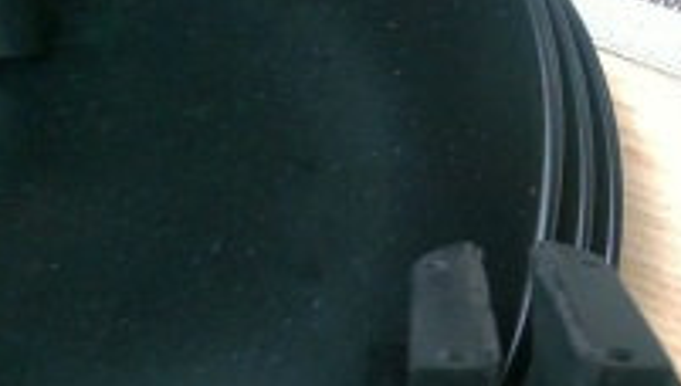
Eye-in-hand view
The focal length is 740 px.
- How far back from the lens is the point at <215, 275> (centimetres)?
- 18.8 cm
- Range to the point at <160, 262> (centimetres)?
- 19.8 cm
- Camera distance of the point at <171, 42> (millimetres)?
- 218 mm
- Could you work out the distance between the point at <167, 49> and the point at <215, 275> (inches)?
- 2.7 in
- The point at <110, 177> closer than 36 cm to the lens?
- Yes
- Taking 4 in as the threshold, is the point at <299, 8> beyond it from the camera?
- Yes
